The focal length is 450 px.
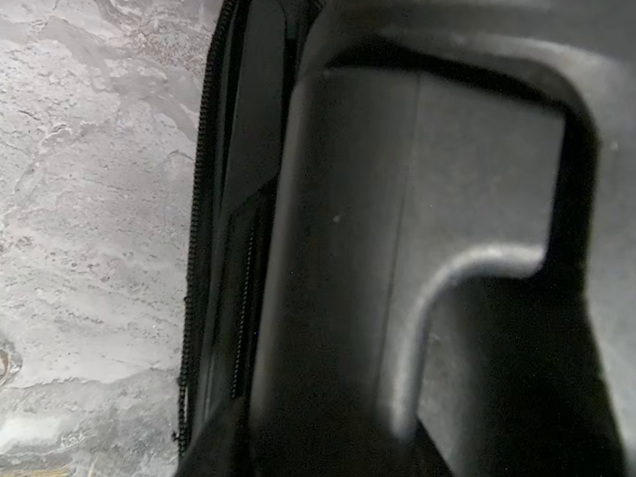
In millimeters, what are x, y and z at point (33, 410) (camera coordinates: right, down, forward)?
(-151, 84, 250)

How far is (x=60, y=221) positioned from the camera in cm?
24.2

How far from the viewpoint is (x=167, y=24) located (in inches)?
9.41

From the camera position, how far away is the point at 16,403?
0.814 ft

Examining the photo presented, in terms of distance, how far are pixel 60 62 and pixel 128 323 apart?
0.452ft

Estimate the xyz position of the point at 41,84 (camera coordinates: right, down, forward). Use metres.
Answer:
(-0.148, -0.078, 0.232)

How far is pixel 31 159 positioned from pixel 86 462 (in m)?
0.156

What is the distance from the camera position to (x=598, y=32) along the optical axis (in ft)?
0.201

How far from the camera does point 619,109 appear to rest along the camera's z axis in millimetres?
64

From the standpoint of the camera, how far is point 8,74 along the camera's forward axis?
22.9 cm

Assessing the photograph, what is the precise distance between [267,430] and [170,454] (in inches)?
8.76

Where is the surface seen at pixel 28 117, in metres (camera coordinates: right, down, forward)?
(-0.154, -0.061, 0.233)

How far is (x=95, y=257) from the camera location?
0.247 meters

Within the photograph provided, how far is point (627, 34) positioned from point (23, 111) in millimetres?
267

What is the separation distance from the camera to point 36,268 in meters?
0.243

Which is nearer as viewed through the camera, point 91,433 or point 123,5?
point 123,5

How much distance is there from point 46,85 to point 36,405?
16.0 cm

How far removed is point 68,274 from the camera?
24.6 cm

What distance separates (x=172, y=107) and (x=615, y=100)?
22.6cm
